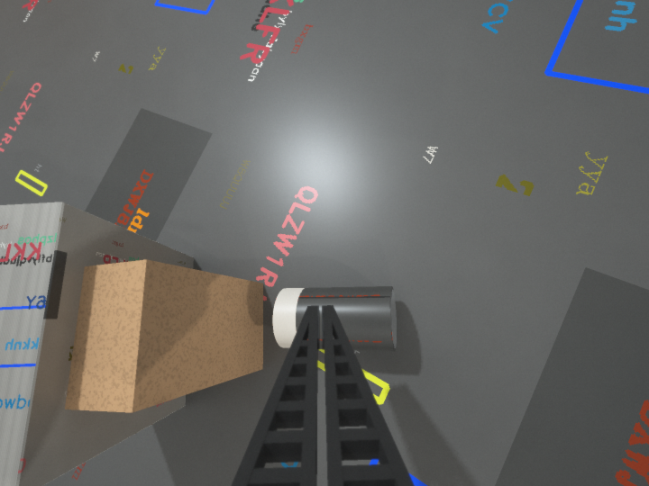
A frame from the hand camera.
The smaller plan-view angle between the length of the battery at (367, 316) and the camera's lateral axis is 0°.
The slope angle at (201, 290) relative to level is 90°.
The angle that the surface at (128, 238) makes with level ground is 76°.
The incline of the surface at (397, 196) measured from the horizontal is 0°.
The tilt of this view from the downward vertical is 21°.
